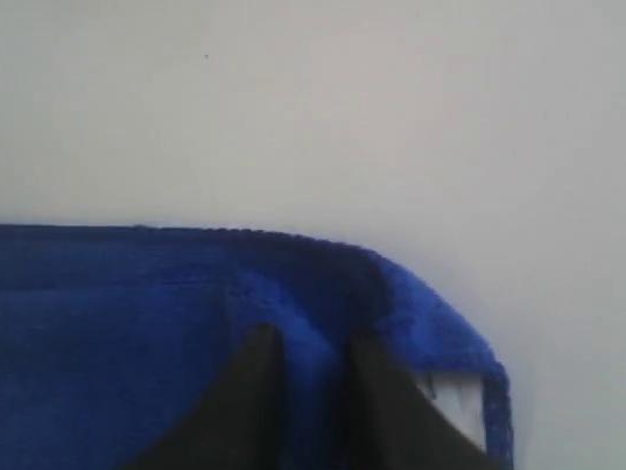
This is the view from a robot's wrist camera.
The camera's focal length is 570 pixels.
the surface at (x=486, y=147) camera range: 14.5 centimetres
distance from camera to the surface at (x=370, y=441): 8.3 centimetres
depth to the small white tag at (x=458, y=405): 13.4 centimetres
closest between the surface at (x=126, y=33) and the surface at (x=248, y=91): the surface at (x=248, y=91)
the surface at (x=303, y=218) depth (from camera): 16.7 centimetres
